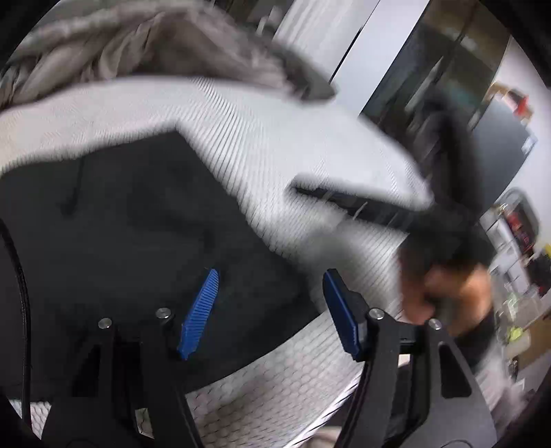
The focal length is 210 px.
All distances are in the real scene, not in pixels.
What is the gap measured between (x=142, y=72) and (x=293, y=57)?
0.600 metres

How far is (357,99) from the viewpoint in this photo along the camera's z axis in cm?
216.7

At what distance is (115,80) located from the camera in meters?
0.389

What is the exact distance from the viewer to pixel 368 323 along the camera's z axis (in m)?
0.073

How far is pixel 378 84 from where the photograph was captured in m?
1.949

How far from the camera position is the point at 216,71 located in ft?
1.799

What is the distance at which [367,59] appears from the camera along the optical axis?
5.777ft

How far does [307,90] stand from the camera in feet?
2.481

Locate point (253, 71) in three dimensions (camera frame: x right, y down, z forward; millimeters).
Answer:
(-54, -497, 581)

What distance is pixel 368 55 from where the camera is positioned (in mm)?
1710

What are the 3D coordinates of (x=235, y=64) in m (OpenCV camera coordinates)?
(-0.107, -0.488, 0.525)

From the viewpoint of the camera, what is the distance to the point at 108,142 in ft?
0.845

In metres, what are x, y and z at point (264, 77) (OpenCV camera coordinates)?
(-0.019, -0.502, 0.621)
